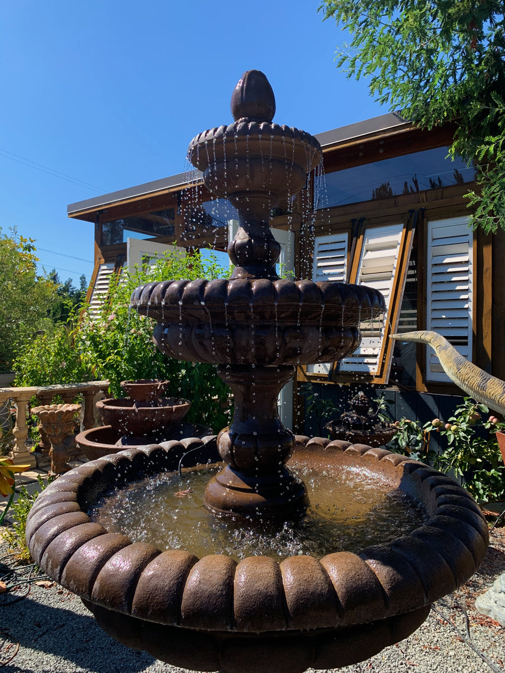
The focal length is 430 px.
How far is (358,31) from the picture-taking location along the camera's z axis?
501cm

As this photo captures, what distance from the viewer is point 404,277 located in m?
5.29

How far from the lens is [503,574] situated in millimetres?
2635

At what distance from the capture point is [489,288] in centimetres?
475

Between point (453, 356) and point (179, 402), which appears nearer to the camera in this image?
point (453, 356)

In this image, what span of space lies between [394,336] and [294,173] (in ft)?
3.08

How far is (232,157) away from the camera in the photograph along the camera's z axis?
6.63ft

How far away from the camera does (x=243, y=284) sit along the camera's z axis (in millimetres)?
1554

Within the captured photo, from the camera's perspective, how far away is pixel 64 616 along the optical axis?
2471mm

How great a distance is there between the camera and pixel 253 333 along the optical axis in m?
1.69

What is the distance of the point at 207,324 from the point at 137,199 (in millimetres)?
7843

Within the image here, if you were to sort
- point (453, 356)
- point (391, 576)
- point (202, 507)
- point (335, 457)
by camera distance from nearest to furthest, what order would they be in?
point (391, 576)
point (453, 356)
point (202, 507)
point (335, 457)

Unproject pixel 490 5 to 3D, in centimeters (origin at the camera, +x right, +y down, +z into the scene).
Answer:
(227, -317, 408)

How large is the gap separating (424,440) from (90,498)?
12.2ft

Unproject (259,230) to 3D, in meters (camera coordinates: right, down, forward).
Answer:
(0.04, -0.55, 2.21)

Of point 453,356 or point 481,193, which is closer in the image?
point 453,356

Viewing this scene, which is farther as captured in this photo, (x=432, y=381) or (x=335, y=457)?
(x=432, y=381)

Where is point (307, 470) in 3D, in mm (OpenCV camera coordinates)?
(345, 844, 2691)

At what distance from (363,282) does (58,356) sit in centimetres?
435

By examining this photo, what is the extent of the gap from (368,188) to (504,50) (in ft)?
6.95

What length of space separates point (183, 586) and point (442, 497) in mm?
1124

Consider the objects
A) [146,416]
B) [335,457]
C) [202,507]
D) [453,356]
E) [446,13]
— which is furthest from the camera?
[446,13]

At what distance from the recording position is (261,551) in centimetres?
165
